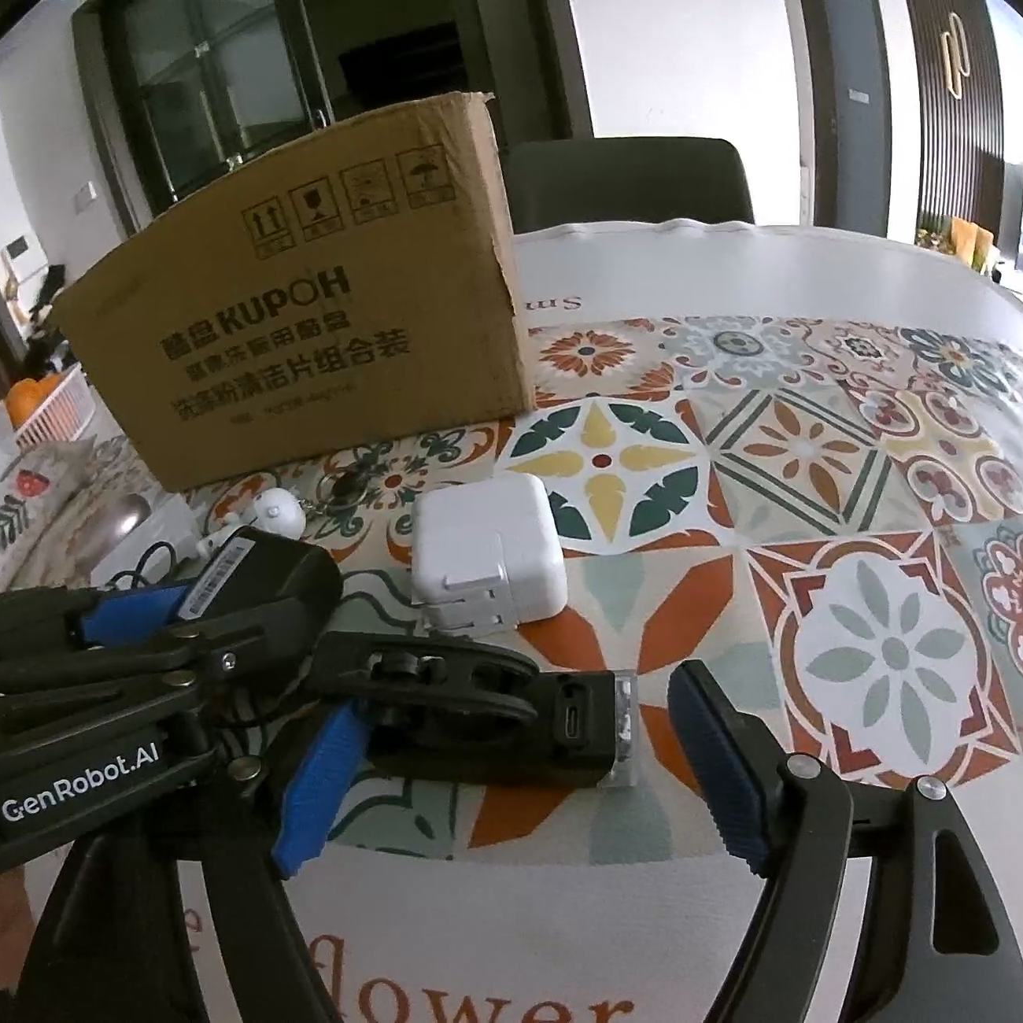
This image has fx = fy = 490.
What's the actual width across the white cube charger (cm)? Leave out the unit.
4.3
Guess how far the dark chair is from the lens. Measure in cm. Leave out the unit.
55.9
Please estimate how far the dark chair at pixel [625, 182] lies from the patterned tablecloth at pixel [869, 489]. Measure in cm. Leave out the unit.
64.6
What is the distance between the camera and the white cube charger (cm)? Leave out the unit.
13.6
